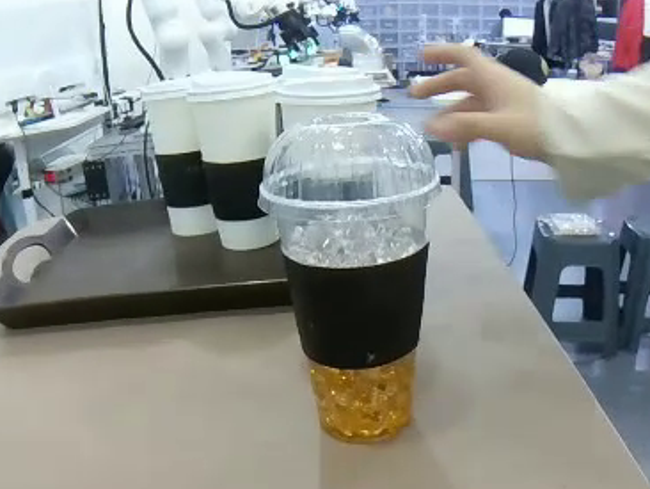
In terms of depth, which comes first from the camera: the loose iced cup @ (352, 280) or the point at (6, 210)?
The loose iced cup @ (352, 280)
Determine whether the point at (558, 235) is positioned farther from the camera than the point at (414, 27). Write 1 for yes and 0 for no.
0
What's the distance from my viewpoint to the point at (453, 20)?
5728 millimetres
Checking: how far is the point at (636, 132) from my camera right now?
400 millimetres
The loose iced cup @ (352, 280) from the point at (421, 175), distance?
60 millimetres
Find the distance between the point at (414, 27) and the point at (636, 132).
5756 millimetres
What is the depth value of the point at (332, 272)?
307 millimetres
